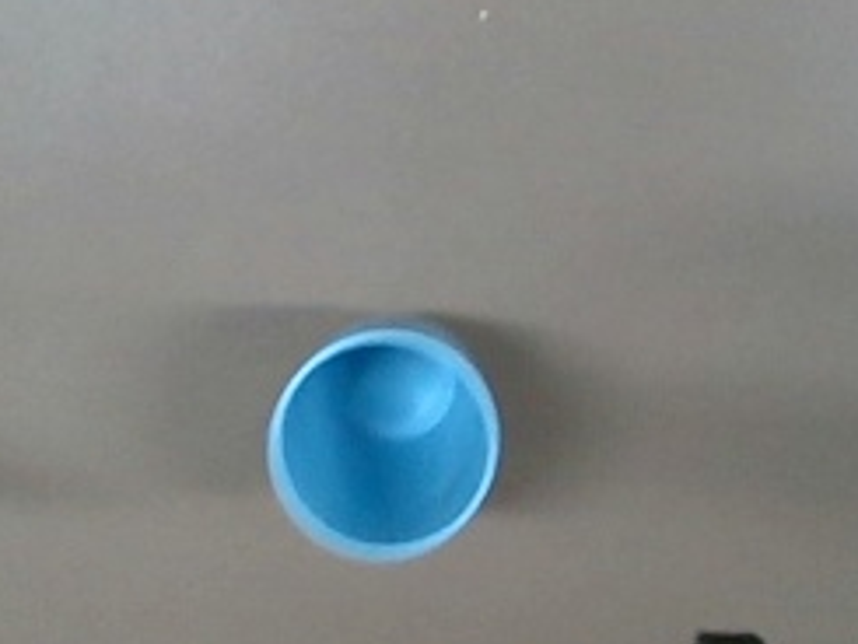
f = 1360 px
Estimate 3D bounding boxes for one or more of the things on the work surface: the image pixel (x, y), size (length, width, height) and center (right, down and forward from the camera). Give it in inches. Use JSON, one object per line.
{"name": "blue cup", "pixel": [386, 442], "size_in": [3.2, 2.5, 3.7], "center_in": [-0.6, 1.7, 21.1]}

